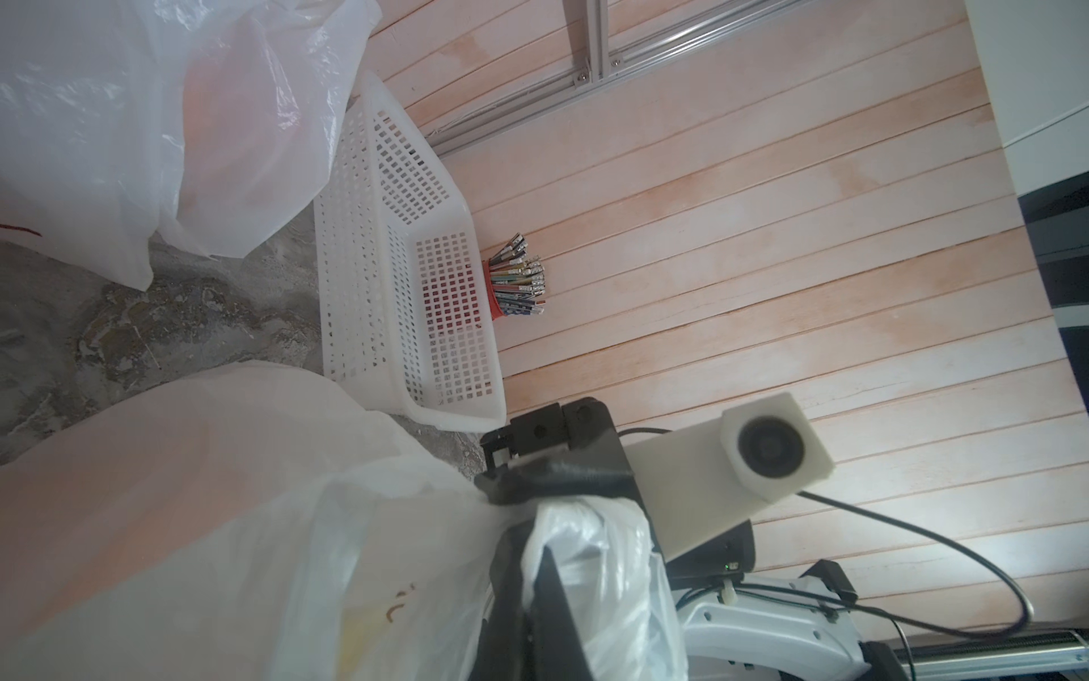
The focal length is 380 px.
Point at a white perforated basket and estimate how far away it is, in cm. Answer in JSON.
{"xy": [383, 273], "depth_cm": 32.5}
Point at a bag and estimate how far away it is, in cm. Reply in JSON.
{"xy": [108, 67], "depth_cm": 13.7}
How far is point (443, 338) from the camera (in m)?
0.565
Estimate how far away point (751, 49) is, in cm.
64.0
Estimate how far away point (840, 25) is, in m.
0.618
